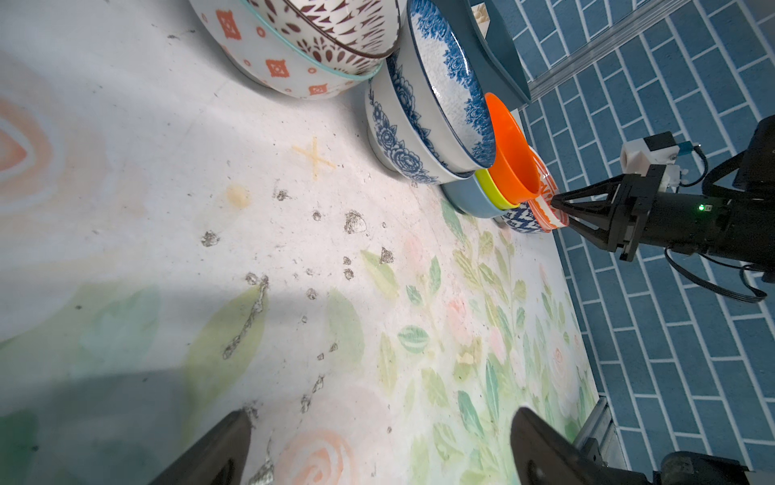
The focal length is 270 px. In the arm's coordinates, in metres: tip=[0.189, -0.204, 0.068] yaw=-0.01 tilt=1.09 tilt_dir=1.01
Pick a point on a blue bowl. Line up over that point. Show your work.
Blue bowl: pixel (464, 192)
Going straight down, the gripper lands at: (293, 403)
Offset right in the image ≈ 0.152 m
Offset up in the image ≈ 0.175 m
Image right, in the arm's axes = (cos(yaw), sin(yaw)) = (cos(-0.01), sin(-0.01)) = (1.000, -0.010)
Image up, in the arm's axes = (-sin(yaw), cos(yaw)) = (0.010, 1.000)
Move = offset right × image right + offset up × image up = 0.152 × (1.000, -0.010) + 0.175 × (0.010, 1.000) = (0.154, 0.173) m
Goal = tip + move = (0.189, -0.204) + (0.154, 0.173) = (0.343, -0.031) m
Length of the move = √(0.154² + 0.173²) = 0.232 m
Lined up already (within 0.02 m)? 0.232 ≥ 0.02, so no
